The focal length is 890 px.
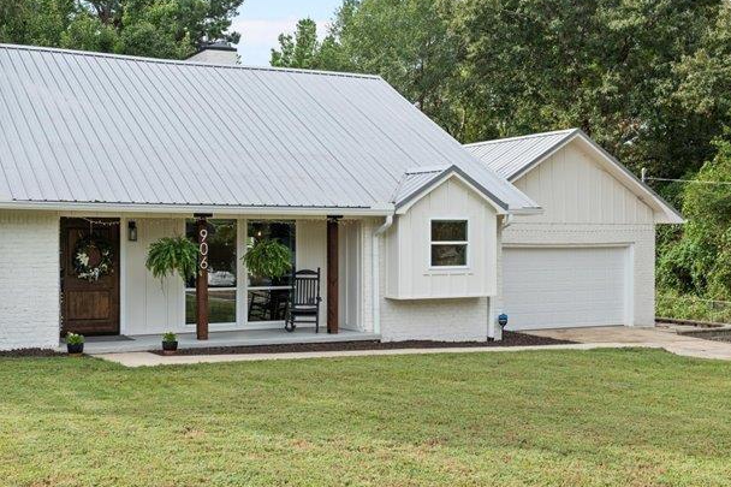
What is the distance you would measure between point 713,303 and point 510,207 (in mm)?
12193

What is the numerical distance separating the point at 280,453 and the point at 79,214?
25.3ft

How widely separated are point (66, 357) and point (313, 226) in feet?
17.5

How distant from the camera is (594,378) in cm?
1161

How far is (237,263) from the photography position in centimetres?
1559

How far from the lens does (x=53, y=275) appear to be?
13.1m

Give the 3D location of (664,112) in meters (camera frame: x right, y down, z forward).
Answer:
(10.09, -4.46, 30.97)

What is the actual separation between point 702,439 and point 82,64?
13644 mm

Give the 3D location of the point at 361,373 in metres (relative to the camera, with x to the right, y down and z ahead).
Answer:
(-0.07, 1.66, 11.33)

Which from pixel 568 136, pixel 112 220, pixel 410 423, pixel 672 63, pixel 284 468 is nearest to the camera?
pixel 284 468

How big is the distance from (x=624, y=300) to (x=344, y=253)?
753 cm

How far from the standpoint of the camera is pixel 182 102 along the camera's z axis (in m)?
16.9

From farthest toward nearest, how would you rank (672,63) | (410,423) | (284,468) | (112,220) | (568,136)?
(672,63), (568,136), (112,220), (410,423), (284,468)

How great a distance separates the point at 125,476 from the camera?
20.0 feet

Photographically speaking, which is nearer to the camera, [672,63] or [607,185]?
[607,185]

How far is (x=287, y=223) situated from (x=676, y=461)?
9641mm

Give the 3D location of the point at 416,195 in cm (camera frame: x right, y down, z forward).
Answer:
(84, -81, 1494)

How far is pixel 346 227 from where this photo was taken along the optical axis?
52.9 feet

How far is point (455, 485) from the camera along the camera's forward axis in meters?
6.21

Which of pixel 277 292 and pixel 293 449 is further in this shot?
pixel 277 292

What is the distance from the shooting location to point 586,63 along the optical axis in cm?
3313

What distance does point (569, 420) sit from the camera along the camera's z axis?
343 inches

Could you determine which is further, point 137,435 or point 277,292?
point 277,292
